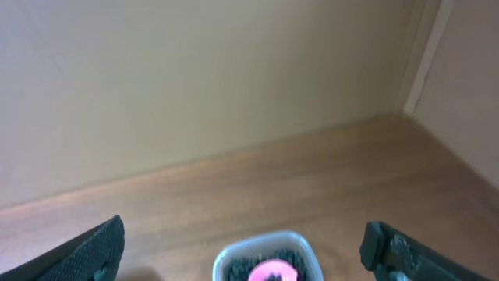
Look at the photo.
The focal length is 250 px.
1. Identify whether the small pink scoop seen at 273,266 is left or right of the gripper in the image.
right
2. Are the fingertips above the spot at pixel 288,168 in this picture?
no
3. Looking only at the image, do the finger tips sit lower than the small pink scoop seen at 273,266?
no
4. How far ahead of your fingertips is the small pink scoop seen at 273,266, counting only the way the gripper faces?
about 21.7 cm
